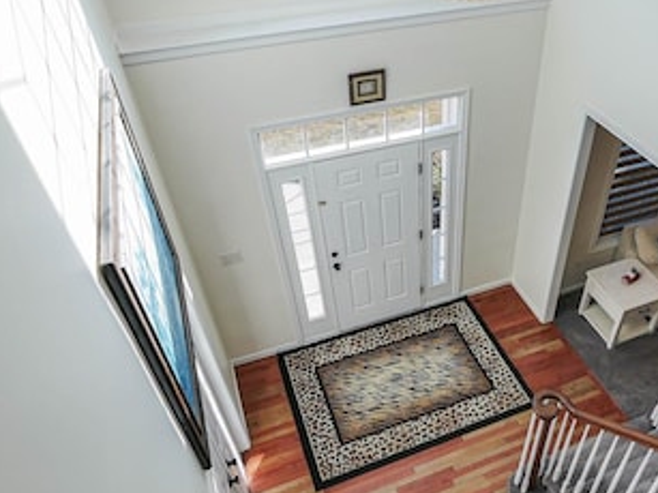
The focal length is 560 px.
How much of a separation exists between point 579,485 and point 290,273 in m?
2.57

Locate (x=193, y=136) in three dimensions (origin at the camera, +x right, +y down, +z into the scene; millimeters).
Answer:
(-774, -661, 3687)

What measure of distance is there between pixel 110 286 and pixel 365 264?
3148 millimetres

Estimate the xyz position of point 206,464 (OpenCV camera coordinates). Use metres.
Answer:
(-0.48, 0.91, 2.40)

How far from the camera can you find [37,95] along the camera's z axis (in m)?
1.50

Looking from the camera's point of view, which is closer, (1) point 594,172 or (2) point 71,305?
(2) point 71,305

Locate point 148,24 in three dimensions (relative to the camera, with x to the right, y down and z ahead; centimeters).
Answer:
(-97, -125, 351)

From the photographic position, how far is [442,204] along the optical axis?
454cm

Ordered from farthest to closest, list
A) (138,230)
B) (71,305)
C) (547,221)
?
(547,221), (138,230), (71,305)

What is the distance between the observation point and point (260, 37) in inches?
136

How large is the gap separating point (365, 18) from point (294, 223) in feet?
5.06

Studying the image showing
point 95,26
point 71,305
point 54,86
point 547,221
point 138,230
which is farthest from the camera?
point 547,221

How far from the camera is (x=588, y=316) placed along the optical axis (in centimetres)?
470

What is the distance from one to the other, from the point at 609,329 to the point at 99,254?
167 inches

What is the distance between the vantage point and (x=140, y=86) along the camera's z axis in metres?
3.47

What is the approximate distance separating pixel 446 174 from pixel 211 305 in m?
2.06

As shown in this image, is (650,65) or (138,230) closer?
(138,230)

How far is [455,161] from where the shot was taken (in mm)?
4283

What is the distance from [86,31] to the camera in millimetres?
2522

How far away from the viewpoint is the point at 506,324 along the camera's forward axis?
4.80m

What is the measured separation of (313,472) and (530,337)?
2145 mm

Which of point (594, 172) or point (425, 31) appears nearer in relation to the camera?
point (425, 31)

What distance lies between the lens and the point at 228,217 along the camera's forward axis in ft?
13.3
